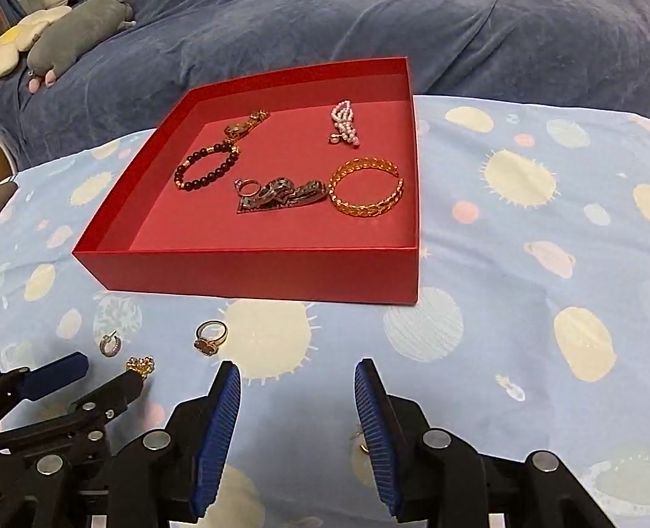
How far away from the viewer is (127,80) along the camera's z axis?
0.78 metres

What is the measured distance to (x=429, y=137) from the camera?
0.31 m

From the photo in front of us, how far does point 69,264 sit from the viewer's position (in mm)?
296

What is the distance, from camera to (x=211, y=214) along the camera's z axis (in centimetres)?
29.6

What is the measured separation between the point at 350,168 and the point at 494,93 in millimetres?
584

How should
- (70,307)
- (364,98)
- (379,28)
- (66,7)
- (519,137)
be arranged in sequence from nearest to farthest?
1. (70,307)
2. (519,137)
3. (364,98)
4. (379,28)
5. (66,7)

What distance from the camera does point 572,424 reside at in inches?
5.95

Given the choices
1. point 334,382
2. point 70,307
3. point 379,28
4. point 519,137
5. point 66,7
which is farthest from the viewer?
point 66,7

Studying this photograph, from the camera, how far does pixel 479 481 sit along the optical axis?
0.06 meters

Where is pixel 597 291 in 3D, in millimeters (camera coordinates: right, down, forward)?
(177, 16, 193)

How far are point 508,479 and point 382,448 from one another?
0.106ft

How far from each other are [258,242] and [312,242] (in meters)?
0.04

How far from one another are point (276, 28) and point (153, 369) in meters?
0.74

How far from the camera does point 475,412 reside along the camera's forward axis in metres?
0.17

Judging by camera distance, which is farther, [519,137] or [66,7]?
[66,7]

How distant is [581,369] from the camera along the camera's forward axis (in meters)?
0.17

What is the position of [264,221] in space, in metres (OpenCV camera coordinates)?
(-0.046, -0.032, 0.278)

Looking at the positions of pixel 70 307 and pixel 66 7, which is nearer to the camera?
pixel 70 307

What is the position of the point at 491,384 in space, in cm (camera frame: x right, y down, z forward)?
(8.9, 6.3, 17.7)

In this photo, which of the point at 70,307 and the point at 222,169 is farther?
the point at 222,169

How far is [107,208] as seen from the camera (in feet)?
0.87

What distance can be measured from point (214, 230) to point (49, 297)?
0.577ft

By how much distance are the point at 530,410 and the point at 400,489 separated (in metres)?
0.14
